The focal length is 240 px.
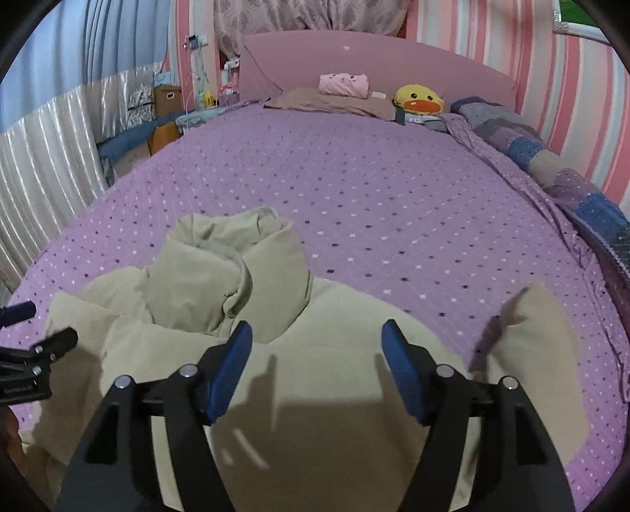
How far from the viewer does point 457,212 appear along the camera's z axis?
45.7cm

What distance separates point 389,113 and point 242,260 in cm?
124.9

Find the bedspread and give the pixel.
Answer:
(354,189)

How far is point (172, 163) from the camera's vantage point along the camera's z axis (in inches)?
23.76

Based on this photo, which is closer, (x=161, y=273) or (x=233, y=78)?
(x=161, y=273)

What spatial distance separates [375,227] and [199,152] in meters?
0.604

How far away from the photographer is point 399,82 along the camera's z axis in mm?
1161

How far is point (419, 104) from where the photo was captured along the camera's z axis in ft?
3.580

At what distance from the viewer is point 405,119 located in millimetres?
1104

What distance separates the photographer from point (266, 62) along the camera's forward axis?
1.212 m

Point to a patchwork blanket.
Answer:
[551, 169]

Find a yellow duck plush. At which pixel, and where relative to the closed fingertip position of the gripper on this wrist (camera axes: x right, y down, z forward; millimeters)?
(419, 99), offset (599, -946, 949)

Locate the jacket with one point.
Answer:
(323, 374)

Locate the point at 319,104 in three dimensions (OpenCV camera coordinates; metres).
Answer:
(0.021, -0.820, 1.107)

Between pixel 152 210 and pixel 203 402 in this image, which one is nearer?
pixel 203 402

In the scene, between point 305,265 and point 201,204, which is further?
point 201,204

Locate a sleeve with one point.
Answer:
(532, 355)

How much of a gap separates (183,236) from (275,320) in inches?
6.95

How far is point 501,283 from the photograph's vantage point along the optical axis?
0.317 meters

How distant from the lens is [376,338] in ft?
0.690

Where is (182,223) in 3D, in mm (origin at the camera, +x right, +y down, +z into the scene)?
(-190, -51, 310)

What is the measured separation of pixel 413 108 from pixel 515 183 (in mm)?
799
